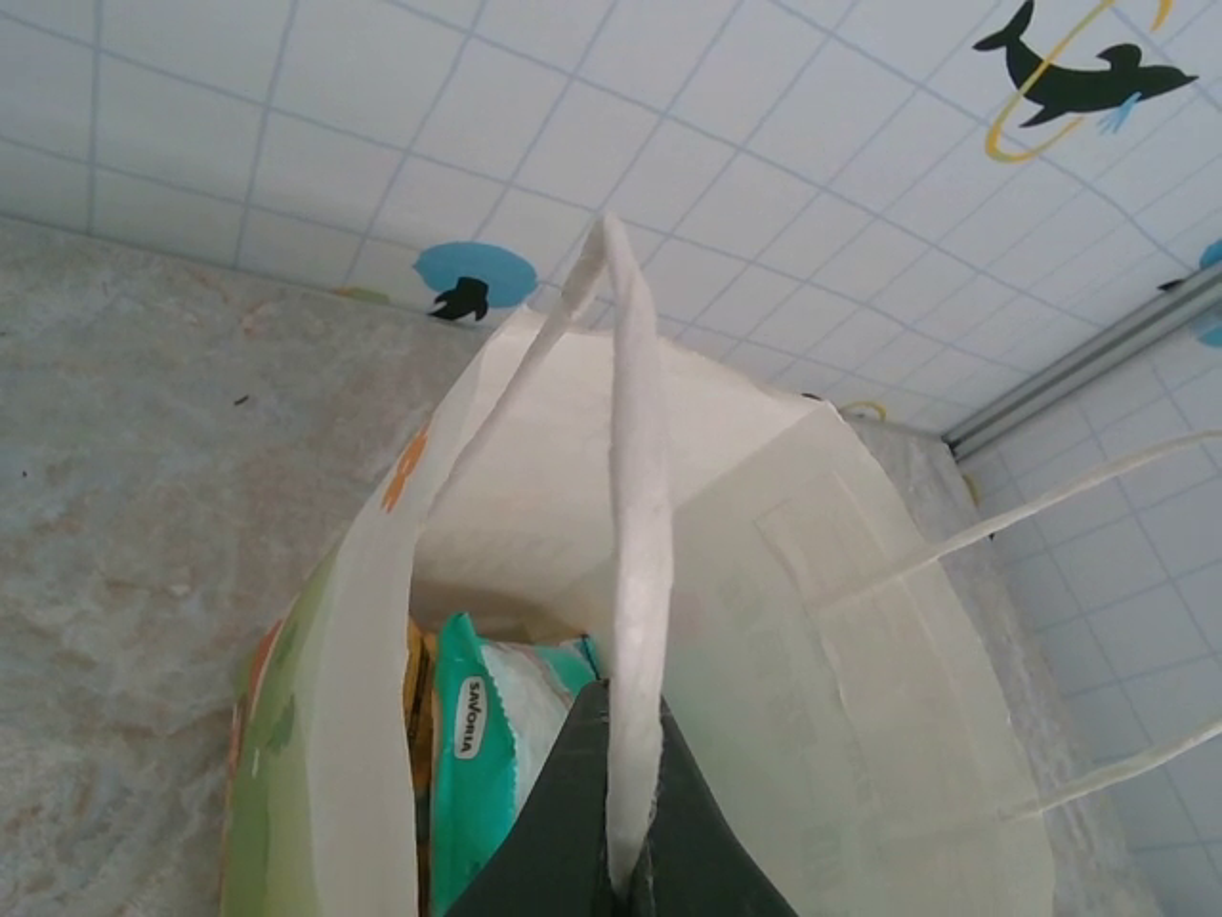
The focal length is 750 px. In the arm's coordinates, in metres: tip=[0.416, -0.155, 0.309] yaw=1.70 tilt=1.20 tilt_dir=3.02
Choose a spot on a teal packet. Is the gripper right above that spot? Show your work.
Teal packet: at (487, 734)
Going straight down, the gripper lands: below the image
Error right in the image ≈ 0.034 m
Error up in the image ≈ 0.036 m
Image right, in the arm's axes = (cos(yaw), sin(yaw)) = (cos(1.70), sin(1.70)) = (-0.129, 0.992)
Image up, in the arm's axes = (-sin(yaw), cos(yaw)) = (-0.992, -0.129)
Move = error right · image right + error up · image up = 0.034 · (-0.129, 0.992) + 0.036 · (-0.992, -0.129) = (-0.040, 0.029) m
Goal = tip + move = (0.416, -0.155) + (-0.040, 0.029) = (0.376, -0.126) m
Distance to move = √((-0.040)² + 0.029²) = 0.049 m
Lined up (within 0.02 m)? 0.049 ≥ 0.02, so no
